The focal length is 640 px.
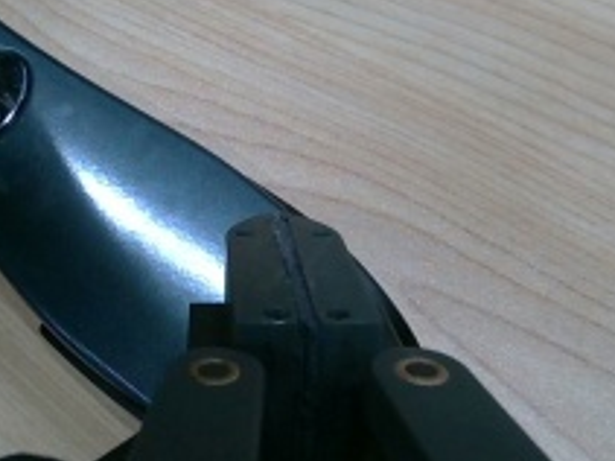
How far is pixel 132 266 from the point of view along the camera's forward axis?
112 mm

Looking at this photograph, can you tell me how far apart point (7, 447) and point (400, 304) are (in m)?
0.083

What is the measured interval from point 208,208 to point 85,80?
0.051m

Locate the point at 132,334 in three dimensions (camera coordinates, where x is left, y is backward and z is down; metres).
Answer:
(0.029, -0.103, 0.017)

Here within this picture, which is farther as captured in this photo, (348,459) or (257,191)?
(257,191)

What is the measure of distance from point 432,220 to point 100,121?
0.074 meters

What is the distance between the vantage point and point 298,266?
0.274 ft

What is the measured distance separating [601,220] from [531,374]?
0.037 meters

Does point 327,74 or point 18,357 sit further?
point 327,74

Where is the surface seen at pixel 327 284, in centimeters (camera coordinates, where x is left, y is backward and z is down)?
(-0.2, -7.9, 0.7)

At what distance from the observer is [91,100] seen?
0.136m

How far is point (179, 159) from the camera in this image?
0.130 metres

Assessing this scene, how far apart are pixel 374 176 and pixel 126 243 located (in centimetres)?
5.7

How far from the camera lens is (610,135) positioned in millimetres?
147

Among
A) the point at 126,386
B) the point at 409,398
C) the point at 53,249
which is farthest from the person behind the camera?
the point at 53,249

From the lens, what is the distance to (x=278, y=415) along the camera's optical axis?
0.073 meters

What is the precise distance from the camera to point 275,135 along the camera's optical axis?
14.7cm

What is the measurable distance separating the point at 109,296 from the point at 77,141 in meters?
0.038

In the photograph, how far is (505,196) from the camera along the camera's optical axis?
0.141 meters

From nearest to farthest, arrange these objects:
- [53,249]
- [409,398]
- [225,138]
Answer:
[409,398] → [53,249] → [225,138]

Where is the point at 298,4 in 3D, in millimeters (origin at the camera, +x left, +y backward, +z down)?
(3, -163, -58)

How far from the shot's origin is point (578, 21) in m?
0.160

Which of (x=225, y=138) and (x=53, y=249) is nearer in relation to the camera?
(x=53, y=249)
